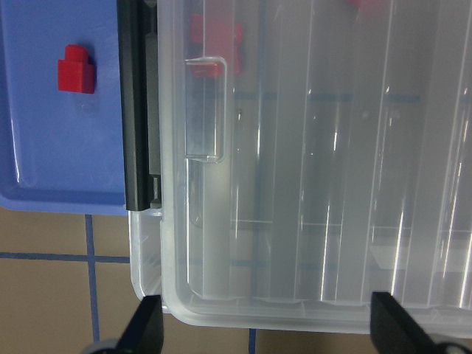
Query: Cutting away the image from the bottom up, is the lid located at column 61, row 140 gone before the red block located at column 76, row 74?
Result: Yes
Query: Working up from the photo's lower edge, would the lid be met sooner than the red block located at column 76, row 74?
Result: Yes
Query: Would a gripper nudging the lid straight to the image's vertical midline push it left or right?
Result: Right
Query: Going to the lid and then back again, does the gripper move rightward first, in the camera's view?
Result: No
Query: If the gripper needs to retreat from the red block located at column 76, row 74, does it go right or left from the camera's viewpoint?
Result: Right
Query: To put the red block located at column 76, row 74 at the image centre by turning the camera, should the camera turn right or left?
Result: Left
